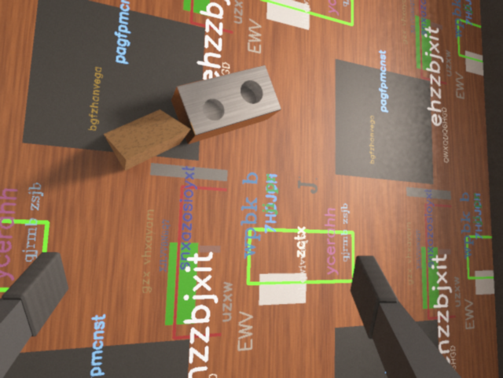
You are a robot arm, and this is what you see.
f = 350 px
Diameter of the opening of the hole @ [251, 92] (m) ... 0.02
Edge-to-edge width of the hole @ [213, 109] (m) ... 0.02
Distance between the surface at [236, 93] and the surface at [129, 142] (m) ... 0.11
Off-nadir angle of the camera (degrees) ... 22
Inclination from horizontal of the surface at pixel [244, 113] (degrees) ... 0
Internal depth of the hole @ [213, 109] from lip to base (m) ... 0.01
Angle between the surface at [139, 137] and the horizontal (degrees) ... 57
